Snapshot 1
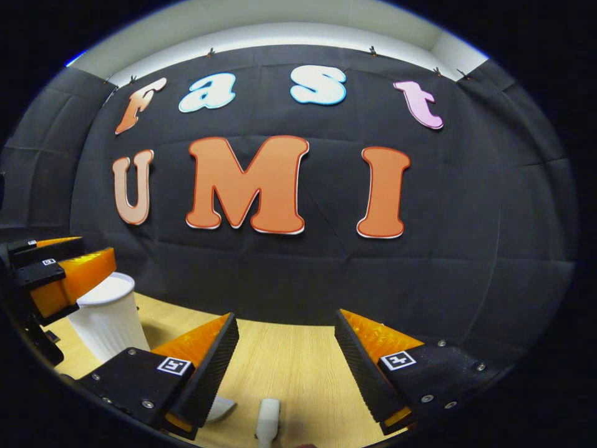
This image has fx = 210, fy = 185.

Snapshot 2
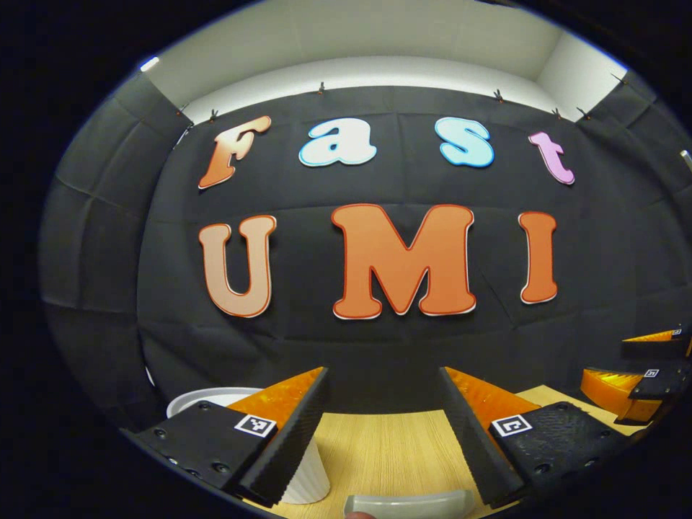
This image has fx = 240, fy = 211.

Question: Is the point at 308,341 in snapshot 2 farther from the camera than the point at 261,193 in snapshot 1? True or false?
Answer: false

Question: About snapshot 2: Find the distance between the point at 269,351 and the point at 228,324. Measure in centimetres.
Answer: 9.6 centimetres

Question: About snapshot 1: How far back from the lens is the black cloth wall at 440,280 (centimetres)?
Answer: 44.6 centimetres

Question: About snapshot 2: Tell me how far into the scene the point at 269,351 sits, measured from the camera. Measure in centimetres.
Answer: 35.1 centimetres

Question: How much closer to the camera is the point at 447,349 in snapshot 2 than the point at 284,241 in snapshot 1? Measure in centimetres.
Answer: 12.4 centimetres

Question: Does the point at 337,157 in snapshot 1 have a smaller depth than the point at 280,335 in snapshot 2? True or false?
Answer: false

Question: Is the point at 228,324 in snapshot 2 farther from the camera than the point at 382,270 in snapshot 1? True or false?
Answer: false

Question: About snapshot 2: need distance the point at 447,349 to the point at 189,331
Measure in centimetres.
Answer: 49.1 centimetres

